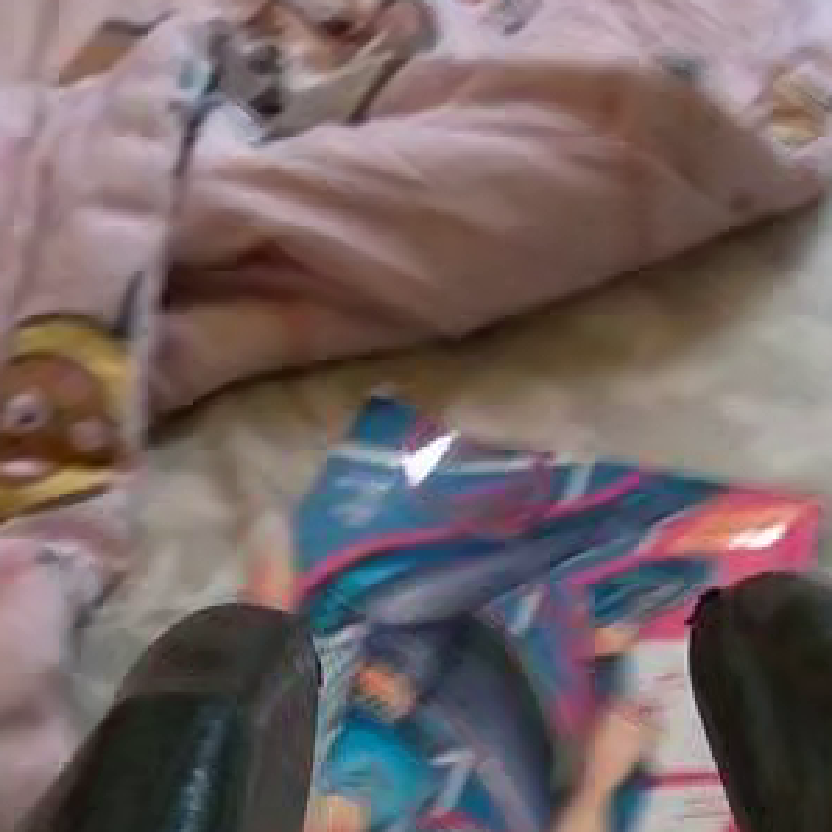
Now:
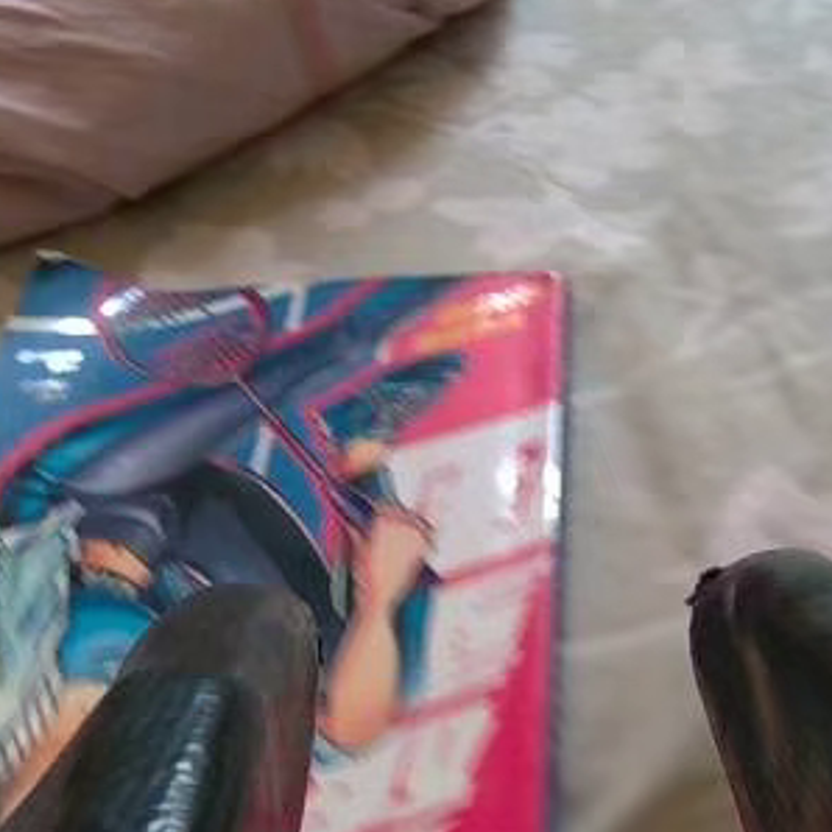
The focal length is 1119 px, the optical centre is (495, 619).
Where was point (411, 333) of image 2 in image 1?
[675, 530]
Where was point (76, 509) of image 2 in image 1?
[359, 632]
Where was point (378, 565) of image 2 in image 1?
[600, 751]
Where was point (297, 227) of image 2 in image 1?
[593, 393]
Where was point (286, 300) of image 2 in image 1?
[570, 470]
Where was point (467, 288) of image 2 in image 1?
[733, 497]
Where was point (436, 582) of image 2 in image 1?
[649, 780]
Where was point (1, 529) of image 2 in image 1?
hidden
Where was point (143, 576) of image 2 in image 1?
[400, 708]
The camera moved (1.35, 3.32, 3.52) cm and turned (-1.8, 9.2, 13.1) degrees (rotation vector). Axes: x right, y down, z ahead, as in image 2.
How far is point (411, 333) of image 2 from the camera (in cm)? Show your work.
Same point in image 1: (675, 530)
Lens distortion: small
Corrected for the turn = (675, 530) rotated by (1.8, -9.2, -13.1) degrees = (467, 478)
Parallax in y = 478 − 333 = 145 px
Pixels from centre = 478 − 619 = -141 px
Depth = (focal length × move down − pixels from centre × move ahead) / parallax = (1119 × 3.32 − (-141) × 3.52) / 145 = (3715.08 − (-496.32)) / 145 = 4211.4 / 145 = 29.0 cm
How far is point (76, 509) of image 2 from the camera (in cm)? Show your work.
Same point in image 1: (359, 632)
Lens distortion: small
Corrected for the turn = (359, 632) rotated by (1.8, -9.2, -13.1) degrees = (176, 649)
Parallax in y = 649 − 509 = 140 px
Pixels from centre = 649 − 619 = 30 px
Depth = (focal length × move down − pixels from centre × move ahead) / parallax = (1119 × 3.32 − 30 × 3.52) / 140 = (3715.08 − 105.6) / 140 = 3609.48 / 140 = 25.8 cm
